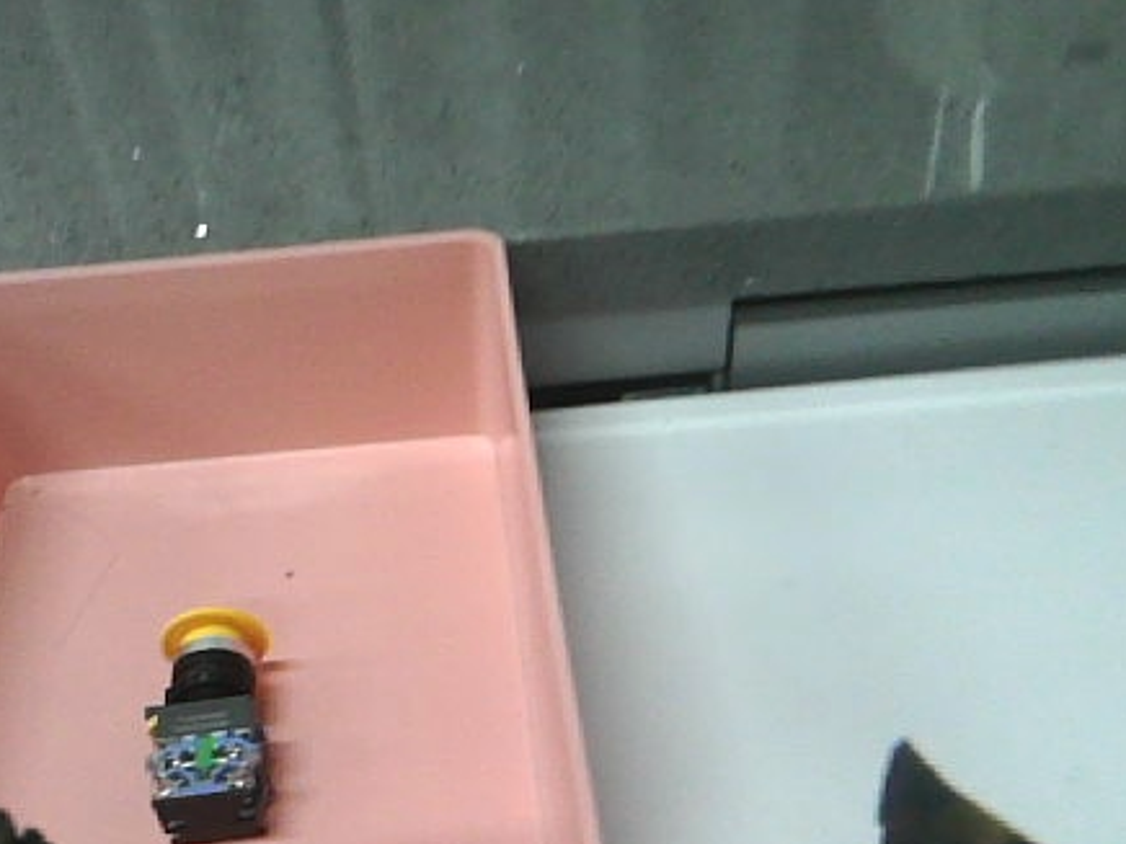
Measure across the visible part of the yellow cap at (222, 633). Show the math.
Actual size ≈ 3.8 cm
Edge pixels: (163, 633), (269, 633)
Apparent size = 269 - 163 = 106 px
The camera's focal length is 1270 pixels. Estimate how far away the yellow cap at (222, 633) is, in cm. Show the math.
Depth = focal length * actual size / apparent size = 1270 * 3.8 / 106 = 45.5 cm
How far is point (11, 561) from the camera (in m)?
0.54
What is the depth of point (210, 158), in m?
0.59
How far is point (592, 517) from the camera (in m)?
0.53
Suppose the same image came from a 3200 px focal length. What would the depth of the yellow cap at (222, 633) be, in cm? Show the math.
Depth = focal length * actual size / apparent size = 3200 * 3.8 / 106 = 114.7 cm
